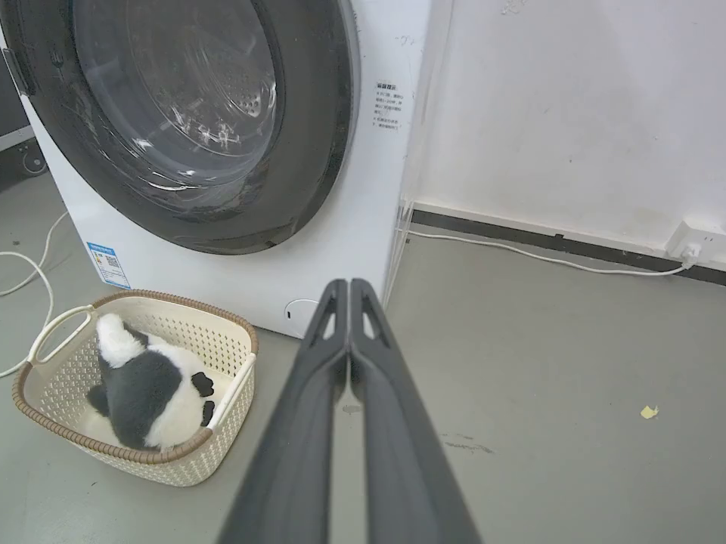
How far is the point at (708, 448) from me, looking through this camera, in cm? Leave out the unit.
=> 64.0
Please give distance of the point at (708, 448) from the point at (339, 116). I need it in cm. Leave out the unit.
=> 81.1
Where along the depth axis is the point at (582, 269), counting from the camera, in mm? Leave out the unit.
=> 1007
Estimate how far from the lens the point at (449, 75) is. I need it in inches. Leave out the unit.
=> 33.3
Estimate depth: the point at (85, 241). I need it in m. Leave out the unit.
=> 0.694
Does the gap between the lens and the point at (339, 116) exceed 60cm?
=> No.
